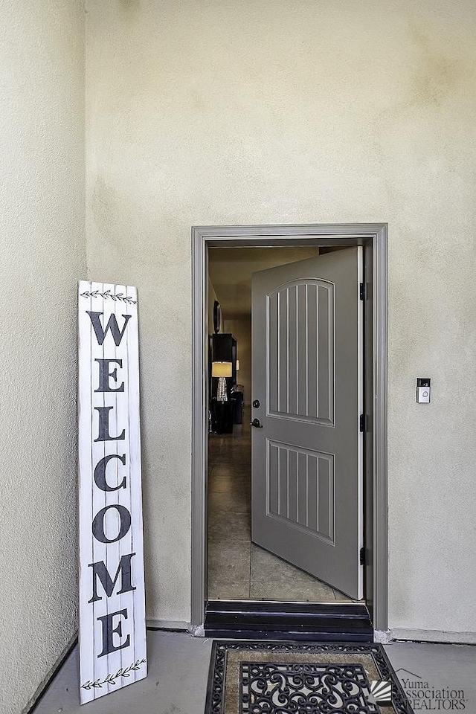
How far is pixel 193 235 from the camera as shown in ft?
7.78

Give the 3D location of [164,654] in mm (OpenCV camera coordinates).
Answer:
(-356, 1445, 2172)

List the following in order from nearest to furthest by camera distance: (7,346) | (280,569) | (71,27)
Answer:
(7,346), (71,27), (280,569)

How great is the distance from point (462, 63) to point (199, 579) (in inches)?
118

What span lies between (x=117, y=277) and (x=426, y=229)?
164 cm

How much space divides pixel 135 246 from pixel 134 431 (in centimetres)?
99

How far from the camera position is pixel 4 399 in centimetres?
167

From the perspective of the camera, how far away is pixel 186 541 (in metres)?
2.38

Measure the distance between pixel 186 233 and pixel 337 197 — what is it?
2.67 feet

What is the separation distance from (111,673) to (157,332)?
5.17 feet

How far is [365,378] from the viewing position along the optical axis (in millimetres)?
2531

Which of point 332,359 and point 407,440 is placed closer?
point 407,440

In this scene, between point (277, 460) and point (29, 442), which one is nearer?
point (29, 442)

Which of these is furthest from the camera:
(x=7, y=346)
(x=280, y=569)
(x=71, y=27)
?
(x=280, y=569)

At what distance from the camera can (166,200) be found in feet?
7.83

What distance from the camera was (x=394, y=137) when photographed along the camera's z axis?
2.31 meters

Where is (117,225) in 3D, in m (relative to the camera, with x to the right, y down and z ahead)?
(-0.65, -0.71, 2.40)

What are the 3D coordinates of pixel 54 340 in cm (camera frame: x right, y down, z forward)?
(-84, -8, 205)

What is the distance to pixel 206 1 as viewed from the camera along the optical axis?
2379 mm

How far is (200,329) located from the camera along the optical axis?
94.3 inches

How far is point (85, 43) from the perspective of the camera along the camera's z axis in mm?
2398

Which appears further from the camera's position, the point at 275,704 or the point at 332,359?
the point at 332,359

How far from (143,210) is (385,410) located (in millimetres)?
1661
